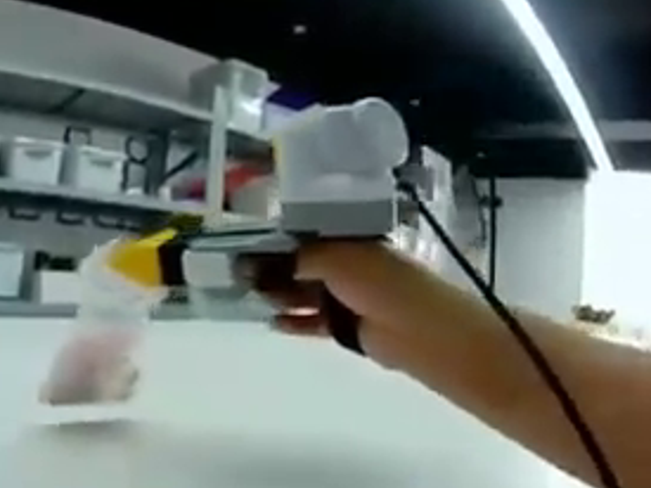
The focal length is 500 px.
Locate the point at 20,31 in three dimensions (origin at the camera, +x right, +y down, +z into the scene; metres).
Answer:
(-1.724, -1.428, 2.503)

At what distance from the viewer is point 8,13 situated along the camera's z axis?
7.980 ft

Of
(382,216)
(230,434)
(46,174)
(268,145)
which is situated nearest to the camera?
(382,216)

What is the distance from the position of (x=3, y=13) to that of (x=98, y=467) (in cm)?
321.1

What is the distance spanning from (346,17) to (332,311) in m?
3.58

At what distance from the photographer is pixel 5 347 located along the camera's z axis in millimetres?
577

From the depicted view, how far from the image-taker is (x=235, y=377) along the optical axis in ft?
1.90

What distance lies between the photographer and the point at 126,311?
0.30 metres

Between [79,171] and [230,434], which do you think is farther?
[79,171]

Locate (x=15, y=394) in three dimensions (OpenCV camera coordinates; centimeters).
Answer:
(-26.4, 12.4, 35.6)

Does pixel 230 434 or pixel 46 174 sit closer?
pixel 230 434

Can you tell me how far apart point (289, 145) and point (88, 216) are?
2.94 meters

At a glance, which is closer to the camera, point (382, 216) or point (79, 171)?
point (382, 216)

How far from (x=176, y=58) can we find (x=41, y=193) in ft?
6.11

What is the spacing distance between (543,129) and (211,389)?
5161mm

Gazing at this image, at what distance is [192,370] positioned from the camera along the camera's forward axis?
585 millimetres

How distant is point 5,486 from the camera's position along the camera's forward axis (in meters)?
0.19

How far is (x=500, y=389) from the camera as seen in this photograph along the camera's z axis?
25.1cm

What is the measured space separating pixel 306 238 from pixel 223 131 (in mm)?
2741

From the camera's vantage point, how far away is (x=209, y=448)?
306 millimetres

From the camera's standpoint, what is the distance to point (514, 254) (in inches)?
198.25

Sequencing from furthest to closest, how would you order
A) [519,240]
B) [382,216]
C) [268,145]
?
[519,240], [268,145], [382,216]

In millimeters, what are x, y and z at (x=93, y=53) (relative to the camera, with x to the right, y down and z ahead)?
(-1418, -1341, 2930)
